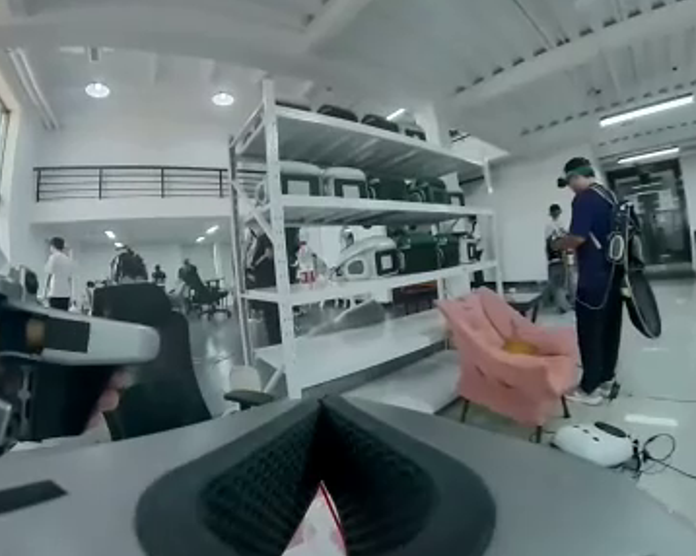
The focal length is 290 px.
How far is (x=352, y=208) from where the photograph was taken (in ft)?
4.800

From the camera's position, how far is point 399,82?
106.62 inches

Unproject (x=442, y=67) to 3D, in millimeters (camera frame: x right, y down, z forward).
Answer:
(984, -2089, 2476)

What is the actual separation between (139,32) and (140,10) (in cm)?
17.8

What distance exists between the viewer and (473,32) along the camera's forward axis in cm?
193.4

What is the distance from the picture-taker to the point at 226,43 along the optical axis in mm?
1608

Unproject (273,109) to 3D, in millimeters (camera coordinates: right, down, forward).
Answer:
(-329, -752, 1163)

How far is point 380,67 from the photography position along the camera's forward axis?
2.414 metres

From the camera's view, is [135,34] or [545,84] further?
[545,84]

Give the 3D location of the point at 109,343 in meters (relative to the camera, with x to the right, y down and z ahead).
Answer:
(-0.144, 0.043, 0.146)

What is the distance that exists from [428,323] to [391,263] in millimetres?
623

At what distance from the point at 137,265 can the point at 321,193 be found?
2083 millimetres

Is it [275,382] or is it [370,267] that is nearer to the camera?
[275,382]

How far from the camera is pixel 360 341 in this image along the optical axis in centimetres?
179.9

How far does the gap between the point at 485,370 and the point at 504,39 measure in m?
2.742

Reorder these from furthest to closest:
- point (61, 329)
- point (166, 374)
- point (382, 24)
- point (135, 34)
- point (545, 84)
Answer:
point (545, 84) → point (382, 24) → point (135, 34) → point (166, 374) → point (61, 329)

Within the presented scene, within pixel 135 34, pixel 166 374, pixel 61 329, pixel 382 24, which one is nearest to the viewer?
pixel 61 329

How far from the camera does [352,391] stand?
83.54 inches

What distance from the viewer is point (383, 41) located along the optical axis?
80.46 inches

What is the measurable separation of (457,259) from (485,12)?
78.64 inches

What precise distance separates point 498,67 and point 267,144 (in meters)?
2.806

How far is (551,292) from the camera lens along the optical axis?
4.200 metres

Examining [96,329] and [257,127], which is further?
[257,127]
